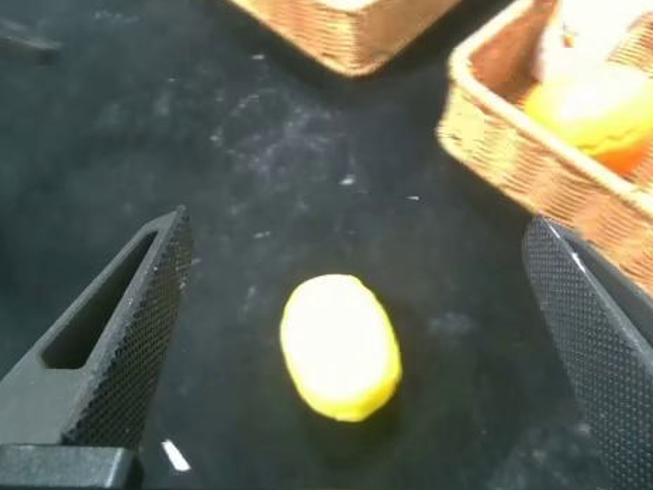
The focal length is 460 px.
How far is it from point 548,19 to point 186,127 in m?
0.29

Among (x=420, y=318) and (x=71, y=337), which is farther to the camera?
(x=420, y=318)

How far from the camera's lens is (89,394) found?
0.239 ft

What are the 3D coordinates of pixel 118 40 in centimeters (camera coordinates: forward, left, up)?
(43.4, 19.8, 19.5)

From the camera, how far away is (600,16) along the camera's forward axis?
0.29 m

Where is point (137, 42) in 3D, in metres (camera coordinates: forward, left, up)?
(0.430, 0.179, 0.191)

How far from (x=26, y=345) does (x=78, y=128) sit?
0.614 ft

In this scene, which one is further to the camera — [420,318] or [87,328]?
[420,318]

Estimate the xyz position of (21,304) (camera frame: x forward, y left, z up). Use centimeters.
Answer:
(32.1, 21.7, -4.3)

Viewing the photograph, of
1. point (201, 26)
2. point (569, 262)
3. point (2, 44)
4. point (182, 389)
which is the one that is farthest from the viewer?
point (201, 26)

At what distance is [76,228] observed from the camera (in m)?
0.34

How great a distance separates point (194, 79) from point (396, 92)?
0.577ft

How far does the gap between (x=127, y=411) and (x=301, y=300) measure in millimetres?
179

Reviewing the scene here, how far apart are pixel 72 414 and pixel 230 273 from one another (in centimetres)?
24.7

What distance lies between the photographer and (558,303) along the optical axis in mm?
109

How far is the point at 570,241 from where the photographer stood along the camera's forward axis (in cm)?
10.8

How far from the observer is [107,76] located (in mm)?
413

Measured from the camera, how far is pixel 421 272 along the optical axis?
0.984ft

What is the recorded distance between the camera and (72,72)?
0.42m

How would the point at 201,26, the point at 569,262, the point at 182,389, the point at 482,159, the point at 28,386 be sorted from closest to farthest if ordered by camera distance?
the point at 28,386 < the point at 569,262 < the point at 182,389 < the point at 482,159 < the point at 201,26

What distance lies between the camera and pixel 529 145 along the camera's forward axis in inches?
10.71

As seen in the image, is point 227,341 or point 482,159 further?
point 482,159

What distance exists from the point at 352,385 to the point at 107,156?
0.28 m
